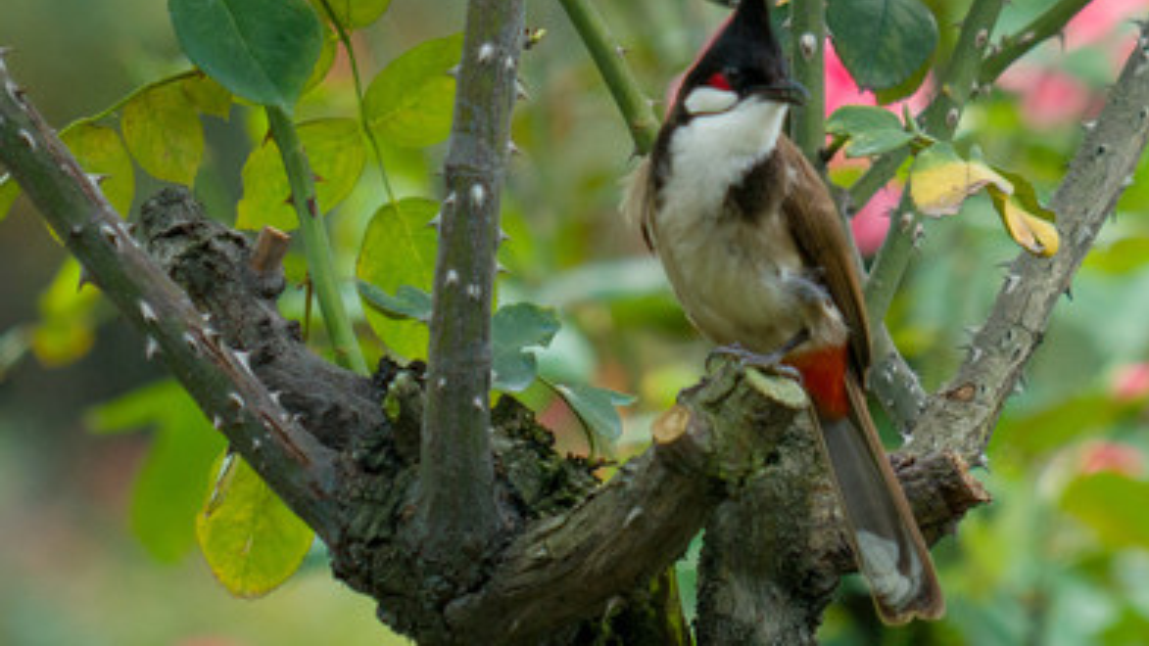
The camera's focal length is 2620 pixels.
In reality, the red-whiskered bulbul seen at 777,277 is 0.053 meters wide.
